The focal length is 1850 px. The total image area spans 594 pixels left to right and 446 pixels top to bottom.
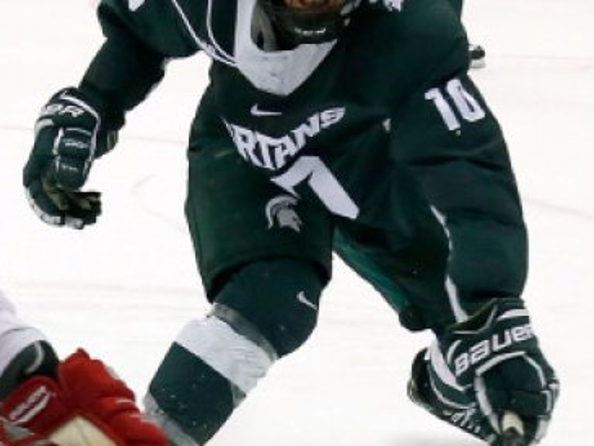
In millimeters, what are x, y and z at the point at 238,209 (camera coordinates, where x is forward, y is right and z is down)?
(2692, -85, -20)

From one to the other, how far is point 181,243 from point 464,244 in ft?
6.03

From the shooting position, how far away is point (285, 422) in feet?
10.0

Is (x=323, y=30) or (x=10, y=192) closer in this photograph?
(x=323, y=30)

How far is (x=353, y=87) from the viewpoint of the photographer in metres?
2.63

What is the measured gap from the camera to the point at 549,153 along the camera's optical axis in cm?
535

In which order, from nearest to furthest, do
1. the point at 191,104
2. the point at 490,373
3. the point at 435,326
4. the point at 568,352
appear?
the point at 490,373
the point at 435,326
the point at 568,352
the point at 191,104

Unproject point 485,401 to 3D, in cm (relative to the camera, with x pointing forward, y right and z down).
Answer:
(234, 23, 22)

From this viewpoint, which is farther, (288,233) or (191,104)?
(191,104)

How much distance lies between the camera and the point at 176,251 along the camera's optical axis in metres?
4.16

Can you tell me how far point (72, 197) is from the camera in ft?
8.50

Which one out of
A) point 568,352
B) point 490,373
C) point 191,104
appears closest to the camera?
point 490,373

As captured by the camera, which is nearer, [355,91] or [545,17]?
[355,91]

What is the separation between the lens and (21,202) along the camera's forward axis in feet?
15.1

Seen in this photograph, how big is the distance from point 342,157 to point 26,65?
14.2ft

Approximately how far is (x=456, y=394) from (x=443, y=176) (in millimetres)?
462

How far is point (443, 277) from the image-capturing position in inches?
107

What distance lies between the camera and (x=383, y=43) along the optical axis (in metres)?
2.60

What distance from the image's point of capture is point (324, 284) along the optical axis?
2.73 metres

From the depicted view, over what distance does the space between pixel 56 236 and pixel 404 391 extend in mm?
1310

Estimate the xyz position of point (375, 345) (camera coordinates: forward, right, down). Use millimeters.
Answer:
(3488, 144, 229)

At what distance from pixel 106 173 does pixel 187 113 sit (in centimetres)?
102

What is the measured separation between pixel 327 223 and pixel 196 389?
1.19 ft
